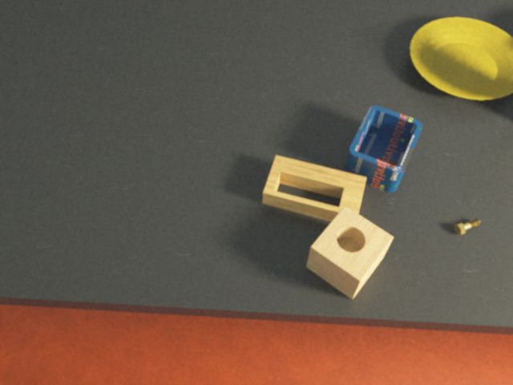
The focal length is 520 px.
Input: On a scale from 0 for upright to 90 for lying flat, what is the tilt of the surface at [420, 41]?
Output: around 61°
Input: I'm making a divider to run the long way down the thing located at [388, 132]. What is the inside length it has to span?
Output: around 0.075 metres
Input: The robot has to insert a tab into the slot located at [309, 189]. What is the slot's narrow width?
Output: around 0.029 metres
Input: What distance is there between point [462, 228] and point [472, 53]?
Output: around 0.316 metres
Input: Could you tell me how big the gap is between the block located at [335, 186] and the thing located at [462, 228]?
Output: around 0.116 metres
